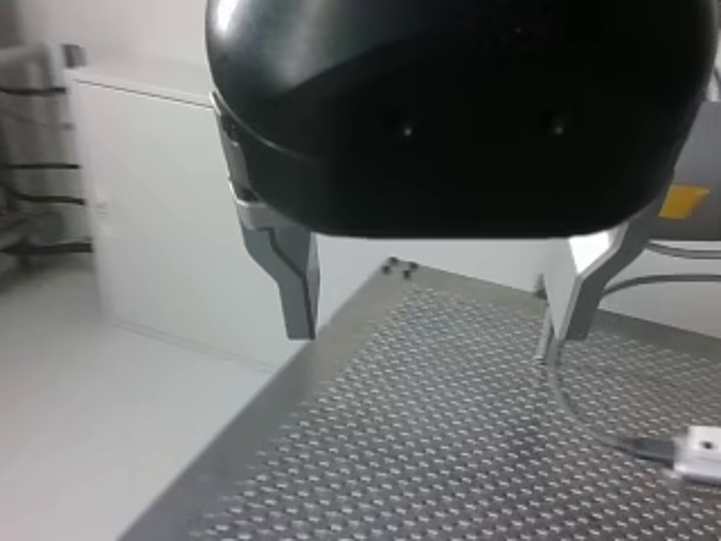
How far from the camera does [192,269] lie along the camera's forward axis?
1.784 meters

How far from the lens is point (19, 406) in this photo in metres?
1.696

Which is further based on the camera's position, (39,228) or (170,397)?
(39,228)

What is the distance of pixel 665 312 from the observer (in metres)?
1.348

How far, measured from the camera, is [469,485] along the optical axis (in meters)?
0.590

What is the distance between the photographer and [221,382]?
1.822 metres

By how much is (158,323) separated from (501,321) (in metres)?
1.321

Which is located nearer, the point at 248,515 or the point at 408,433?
the point at 248,515

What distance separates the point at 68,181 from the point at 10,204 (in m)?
0.219

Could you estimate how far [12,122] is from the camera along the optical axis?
221.0 cm

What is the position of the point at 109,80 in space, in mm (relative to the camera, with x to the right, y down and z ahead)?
(-583, -442, 1635)

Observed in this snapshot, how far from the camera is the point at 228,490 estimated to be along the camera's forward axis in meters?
0.571

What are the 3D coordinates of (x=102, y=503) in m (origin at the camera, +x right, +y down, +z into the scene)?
(-0.537, 0.487, 1.439)

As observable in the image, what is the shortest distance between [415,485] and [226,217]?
1.176 meters

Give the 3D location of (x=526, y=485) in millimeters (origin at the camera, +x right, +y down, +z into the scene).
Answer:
(146, 190, 595)

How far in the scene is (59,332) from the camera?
6.513 feet

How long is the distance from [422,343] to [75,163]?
5.715 ft

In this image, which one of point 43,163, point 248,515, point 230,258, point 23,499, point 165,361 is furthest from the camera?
point 43,163

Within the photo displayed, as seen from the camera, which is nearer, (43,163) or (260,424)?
(260,424)

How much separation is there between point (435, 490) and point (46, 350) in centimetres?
161.6

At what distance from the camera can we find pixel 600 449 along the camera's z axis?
642 millimetres

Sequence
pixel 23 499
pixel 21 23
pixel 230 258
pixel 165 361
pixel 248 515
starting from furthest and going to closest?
pixel 21 23
pixel 165 361
pixel 230 258
pixel 23 499
pixel 248 515

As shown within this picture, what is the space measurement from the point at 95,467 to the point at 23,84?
123.7 centimetres
